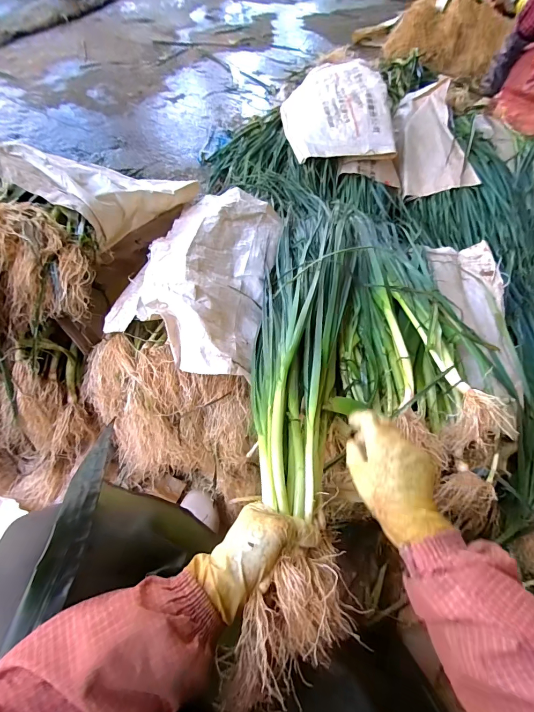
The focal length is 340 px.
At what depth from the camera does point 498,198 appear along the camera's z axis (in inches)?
42.03

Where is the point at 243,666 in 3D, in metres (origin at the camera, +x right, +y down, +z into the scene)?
(-0.021, 0.282, 0.313)

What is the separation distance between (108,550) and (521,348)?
96.9cm

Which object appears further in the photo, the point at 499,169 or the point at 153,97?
the point at 153,97

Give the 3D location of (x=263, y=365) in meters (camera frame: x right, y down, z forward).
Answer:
(-0.005, 0.014, 0.529)

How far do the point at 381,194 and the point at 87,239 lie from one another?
0.879 m

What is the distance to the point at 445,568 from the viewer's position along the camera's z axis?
29.0 cm

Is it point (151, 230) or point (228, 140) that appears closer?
point (151, 230)

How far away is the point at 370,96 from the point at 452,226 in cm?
47.2

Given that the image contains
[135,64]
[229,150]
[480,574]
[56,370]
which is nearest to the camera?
[480,574]

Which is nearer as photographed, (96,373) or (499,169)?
(96,373)

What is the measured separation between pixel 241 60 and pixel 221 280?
2.194 m

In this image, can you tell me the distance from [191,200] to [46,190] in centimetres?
34.3

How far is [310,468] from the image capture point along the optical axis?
397mm

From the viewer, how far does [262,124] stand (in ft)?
4.486

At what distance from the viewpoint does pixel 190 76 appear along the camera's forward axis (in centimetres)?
189.9

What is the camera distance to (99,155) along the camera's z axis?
1.441 metres

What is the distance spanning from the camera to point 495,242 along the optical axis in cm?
105.8

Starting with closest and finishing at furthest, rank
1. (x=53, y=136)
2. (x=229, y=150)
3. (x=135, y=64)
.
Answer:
(x=229, y=150) → (x=53, y=136) → (x=135, y=64)

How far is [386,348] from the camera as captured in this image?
579mm

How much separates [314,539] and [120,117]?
197.2 cm

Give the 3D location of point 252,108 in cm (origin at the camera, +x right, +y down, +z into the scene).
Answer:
(-7.1, -124.1, 172.8)

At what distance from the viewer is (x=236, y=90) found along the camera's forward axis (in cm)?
185.4
